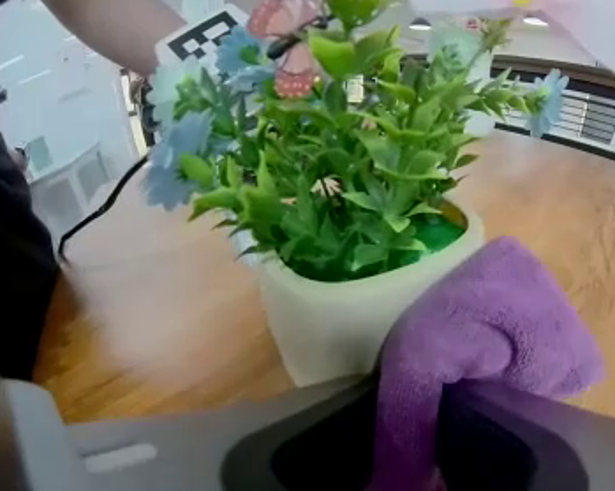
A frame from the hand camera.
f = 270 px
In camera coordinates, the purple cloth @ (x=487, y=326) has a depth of 77 mm.
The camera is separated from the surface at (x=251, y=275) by 245 mm.
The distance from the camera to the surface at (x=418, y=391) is 78 mm.
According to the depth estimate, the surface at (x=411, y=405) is 78 mm from the camera.
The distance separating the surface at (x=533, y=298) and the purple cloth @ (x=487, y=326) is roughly 22 mm.
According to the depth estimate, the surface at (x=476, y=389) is 69 mm from the camera.
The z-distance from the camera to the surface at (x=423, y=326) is 86 mm.
